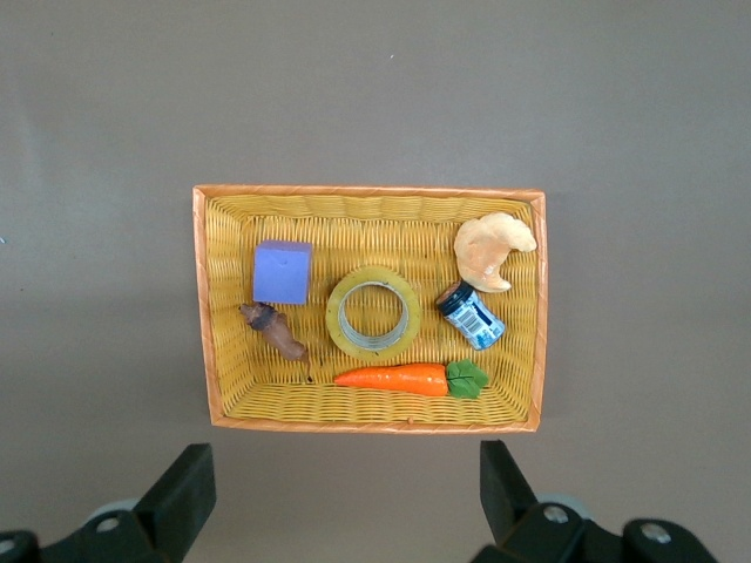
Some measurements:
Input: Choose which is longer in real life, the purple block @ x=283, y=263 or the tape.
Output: The tape.
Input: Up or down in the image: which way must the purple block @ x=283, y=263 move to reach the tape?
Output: Down.
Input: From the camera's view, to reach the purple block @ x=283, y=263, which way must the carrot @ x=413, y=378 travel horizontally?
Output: Left.
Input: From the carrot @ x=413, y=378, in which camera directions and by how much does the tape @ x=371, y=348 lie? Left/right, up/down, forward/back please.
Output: Left 52 mm, then up 39 mm, then back 17 mm.
